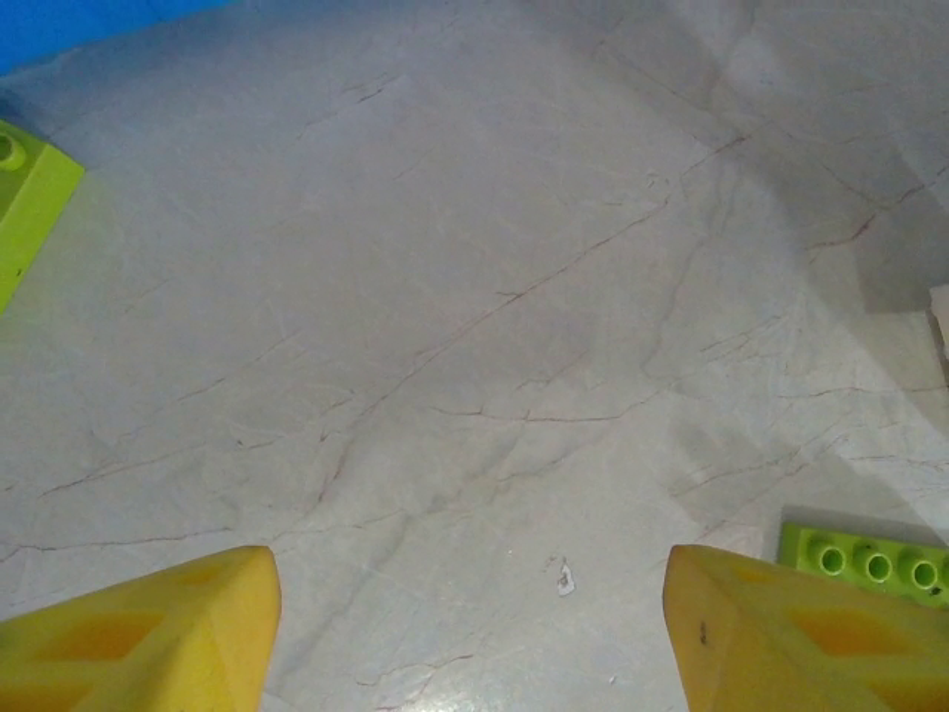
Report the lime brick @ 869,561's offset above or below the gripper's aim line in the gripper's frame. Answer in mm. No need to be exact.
Down by 68 mm.

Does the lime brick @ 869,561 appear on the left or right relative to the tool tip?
Right.

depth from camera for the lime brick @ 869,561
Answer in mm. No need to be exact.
186 mm.

